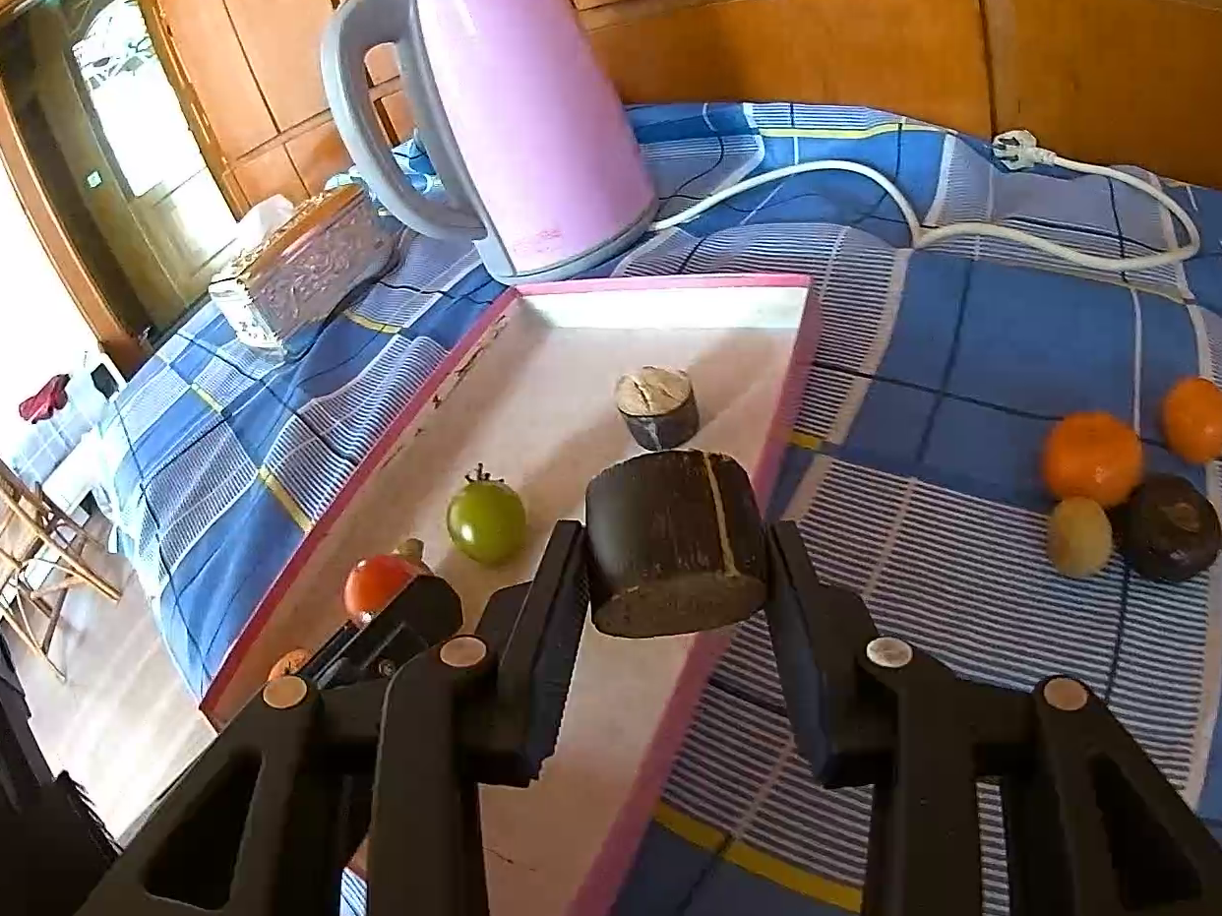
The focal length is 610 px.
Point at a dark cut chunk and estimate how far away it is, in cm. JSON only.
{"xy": [675, 542], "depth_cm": 10.3}
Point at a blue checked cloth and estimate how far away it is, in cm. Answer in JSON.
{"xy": [1032, 319], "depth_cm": 26.6}
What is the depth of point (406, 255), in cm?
56.8
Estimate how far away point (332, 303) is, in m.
0.511
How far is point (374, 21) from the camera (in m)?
0.289
